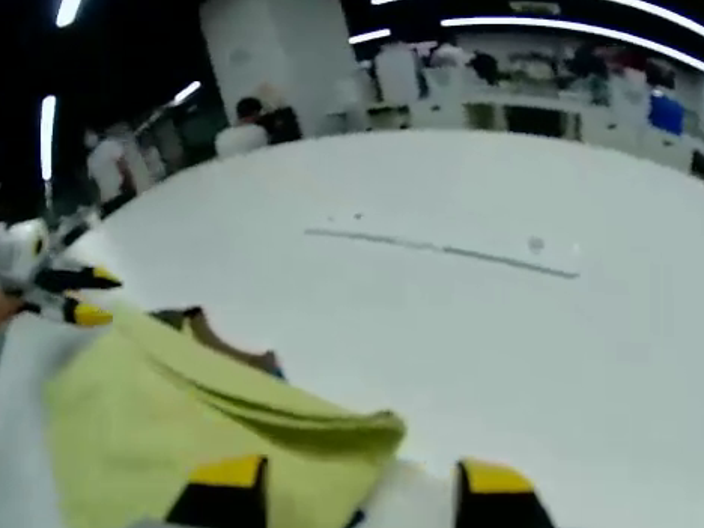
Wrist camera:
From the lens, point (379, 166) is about 57.7 cm away.
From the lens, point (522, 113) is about 239.8 cm away.
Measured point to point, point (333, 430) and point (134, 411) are 16.7 cm apart.
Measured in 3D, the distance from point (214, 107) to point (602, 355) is 527.5 cm.
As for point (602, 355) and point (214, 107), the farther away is point (214, 107).
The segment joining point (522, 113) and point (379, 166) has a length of 268.2 cm.
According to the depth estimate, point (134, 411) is 18.2 cm from the camera.
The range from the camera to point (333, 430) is 14.1 cm.
